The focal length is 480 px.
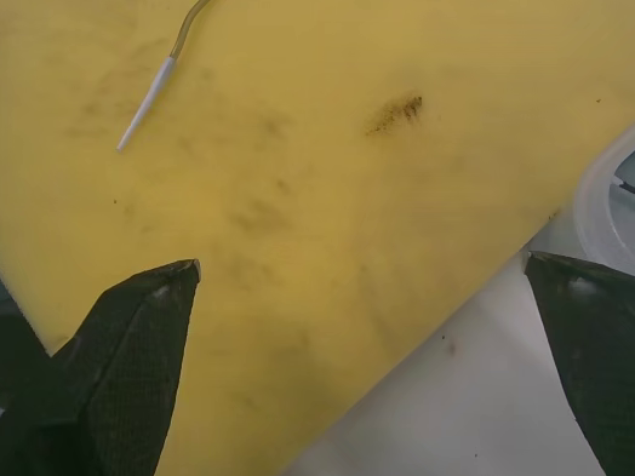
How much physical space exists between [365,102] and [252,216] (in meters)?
0.060

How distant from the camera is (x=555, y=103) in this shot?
173mm

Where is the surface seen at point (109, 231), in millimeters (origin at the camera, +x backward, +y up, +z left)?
(-163, 2, 71)

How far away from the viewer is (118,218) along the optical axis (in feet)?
0.539

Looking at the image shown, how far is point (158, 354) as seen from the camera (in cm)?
8.0

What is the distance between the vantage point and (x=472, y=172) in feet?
0.544

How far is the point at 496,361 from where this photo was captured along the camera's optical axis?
15.2 centimetres

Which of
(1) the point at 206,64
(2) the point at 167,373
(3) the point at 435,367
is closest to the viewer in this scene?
(2) the point at 167,373

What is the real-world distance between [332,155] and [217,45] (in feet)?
0.219

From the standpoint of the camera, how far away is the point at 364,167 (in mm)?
167

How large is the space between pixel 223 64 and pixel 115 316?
13.5 cm

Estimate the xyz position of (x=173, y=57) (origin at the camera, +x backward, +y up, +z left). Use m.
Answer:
(-0.182, 0.070, 0.056)

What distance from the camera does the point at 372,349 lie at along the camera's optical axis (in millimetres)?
149

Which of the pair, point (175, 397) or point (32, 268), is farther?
point (32, 268)

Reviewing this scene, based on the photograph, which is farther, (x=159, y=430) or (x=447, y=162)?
(x=447, y=162)

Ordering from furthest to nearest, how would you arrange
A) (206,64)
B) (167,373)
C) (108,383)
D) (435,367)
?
(206,64) → (435,367) → (167,373) → (108,383)

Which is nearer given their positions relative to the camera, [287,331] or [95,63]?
[287,331]

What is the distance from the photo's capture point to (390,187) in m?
0.165

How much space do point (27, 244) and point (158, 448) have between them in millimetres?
114

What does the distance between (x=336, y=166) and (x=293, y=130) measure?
21 mm

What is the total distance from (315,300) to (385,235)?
3.2 cm

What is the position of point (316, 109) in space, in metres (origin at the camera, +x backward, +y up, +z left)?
(-0.174, 0.048, 0.000)

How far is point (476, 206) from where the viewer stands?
16.2 cm
